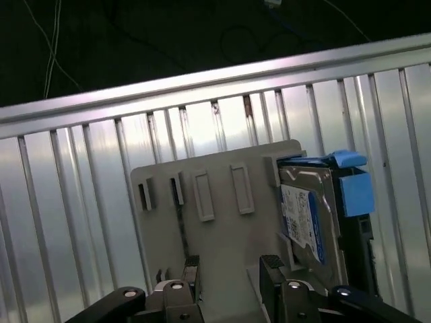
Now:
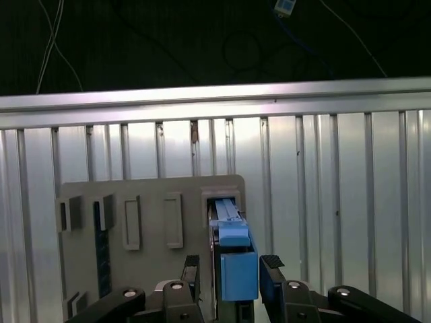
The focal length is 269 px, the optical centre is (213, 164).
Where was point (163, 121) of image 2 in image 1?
[218, 99]
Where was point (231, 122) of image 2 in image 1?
[279, 93]
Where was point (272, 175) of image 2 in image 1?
[323, 136]
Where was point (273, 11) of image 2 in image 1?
[263, 3]
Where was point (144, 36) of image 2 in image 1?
[142, 42]
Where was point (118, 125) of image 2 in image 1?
[176, 108]
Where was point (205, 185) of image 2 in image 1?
[266, 152]
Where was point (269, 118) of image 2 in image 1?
[314, 84]
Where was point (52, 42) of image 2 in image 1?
[53, 59]
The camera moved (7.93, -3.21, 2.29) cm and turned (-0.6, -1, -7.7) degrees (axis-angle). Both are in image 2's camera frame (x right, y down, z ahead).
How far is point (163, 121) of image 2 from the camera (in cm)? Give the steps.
In image 1: (218, 99)
Lens distortion: small
With the camera's turn undone = (218, 99) rotated by (0.6, 1, 7.7) degrees = (232, 98)
Parallax in x = 232 - 163 = 69 px
Pixels from centre = 232 - 213 = 19 px
Depth = (focal length * move right - pixels from centre * move ahead) / parallax = (269 * 7.93 - 19 * 2.29) / 69 = (2133.17 - 43.51) / 69 = 2089.66 / 69 = 30.3 cm
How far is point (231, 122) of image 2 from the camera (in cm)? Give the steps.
In image 1: (279, 93)
Lens distortion: small
With the camera's turn undone = (279, 93) rotated by (0.6, 1, 7.7) degrees = (293, 100)
Parallax in x = 293 - 231 = 62 px
Pixels from centre = 293 - 213 = 80 px
Depth = (focal length * move right - pixels from centre * move ahead) / parallax = (269 * 7.93 - 80 * 2.29) / 62 = (2133.17 - 183.2) / 62 = 1949.97 / 62 = 31.5 cm
